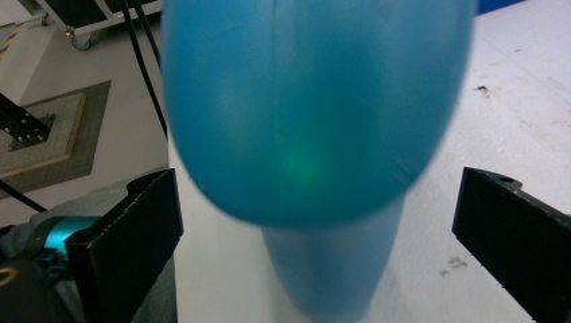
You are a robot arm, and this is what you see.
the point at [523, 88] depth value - 8.8 inches
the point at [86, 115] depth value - 56.0 inches
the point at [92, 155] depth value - 49.2 inches
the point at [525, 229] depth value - 2.8 inches
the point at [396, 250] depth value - 6.8 inches
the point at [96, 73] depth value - 64.4 inches
